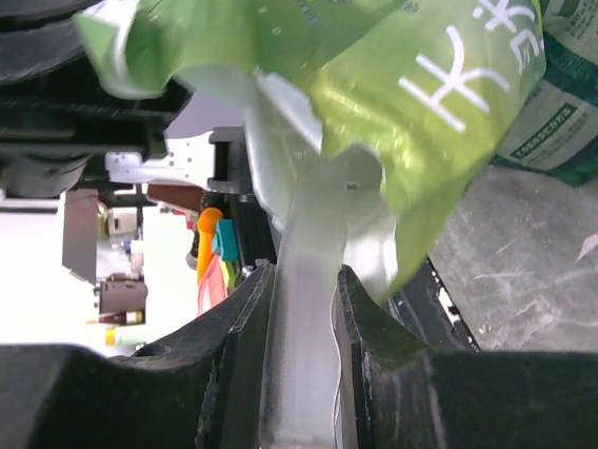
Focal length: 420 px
Measured from the camera, the farther of the spot at (185, 313) and the spot at (221, 34) is the spot at (185, 313).
The estimated depth of the spot at (54, 123) from the camera is 18.8 centimeters.
The camera is separated from the spot at (2, 252) by 281.2 centimeters.
The spot at (295, 428) appears at a camera distance of 11.3 centimeters.
The spot at (502, 243) has a depth from the camera of 28.1 centimeters.
